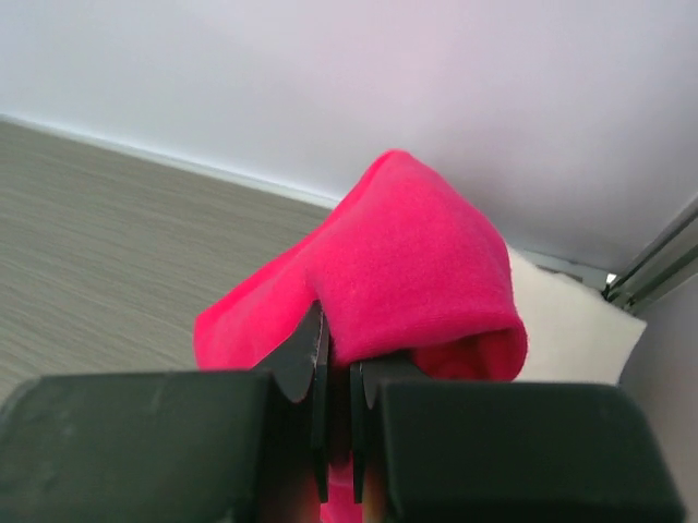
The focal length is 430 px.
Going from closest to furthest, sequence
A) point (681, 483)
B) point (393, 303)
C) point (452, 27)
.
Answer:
point (681, 483) → point (393, 303) → point (452, 27)

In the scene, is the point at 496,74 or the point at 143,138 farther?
the point at 143,138

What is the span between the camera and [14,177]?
661 millimetres

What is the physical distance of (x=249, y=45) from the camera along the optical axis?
0.344 metres

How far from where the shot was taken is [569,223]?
0.406 metres

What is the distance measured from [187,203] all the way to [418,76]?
15.06 inches

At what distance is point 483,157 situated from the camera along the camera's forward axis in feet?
1.187

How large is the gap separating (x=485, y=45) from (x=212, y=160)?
1.354ft

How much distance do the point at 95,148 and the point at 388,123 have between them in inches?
20.21

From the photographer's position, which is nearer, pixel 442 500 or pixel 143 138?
pixel 442 500

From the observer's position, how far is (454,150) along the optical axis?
0.369m

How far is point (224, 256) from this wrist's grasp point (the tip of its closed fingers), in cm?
41.1

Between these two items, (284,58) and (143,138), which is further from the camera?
(143,138)

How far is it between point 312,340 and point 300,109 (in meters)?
0.334

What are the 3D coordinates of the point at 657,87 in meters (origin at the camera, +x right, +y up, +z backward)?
(0.178, 0.101, -0.245)

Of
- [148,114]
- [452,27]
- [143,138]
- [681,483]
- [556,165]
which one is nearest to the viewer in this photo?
[681,483]

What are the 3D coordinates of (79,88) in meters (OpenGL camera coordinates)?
(-0.344, 0.218, -0.535)

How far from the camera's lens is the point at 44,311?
1.800 feet

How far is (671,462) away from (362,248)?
9.4cm

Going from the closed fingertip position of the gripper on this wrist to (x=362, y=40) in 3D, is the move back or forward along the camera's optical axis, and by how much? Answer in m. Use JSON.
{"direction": "forward", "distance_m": 0.147}

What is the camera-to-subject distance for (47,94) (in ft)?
1.921

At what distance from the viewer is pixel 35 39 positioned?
46.8 cm

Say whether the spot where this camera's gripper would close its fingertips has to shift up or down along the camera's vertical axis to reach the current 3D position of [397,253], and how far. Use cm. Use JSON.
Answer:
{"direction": "up", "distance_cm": 2.0}

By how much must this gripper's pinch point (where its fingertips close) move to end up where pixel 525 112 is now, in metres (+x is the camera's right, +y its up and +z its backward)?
(0.126, 0.123, -0.150)

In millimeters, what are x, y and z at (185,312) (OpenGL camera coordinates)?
(-197, -61, -509)

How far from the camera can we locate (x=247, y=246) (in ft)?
1.735

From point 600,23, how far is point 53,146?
2.472 ft
